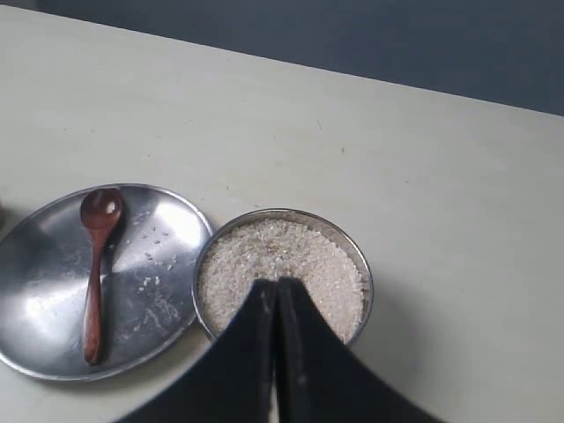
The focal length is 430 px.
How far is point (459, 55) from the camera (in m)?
0.846
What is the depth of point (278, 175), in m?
0.504
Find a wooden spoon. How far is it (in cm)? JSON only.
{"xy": [100, 209], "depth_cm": 43.5}
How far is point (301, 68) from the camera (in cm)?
67.2
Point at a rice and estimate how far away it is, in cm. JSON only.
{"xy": [269, 248], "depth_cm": 37.0}
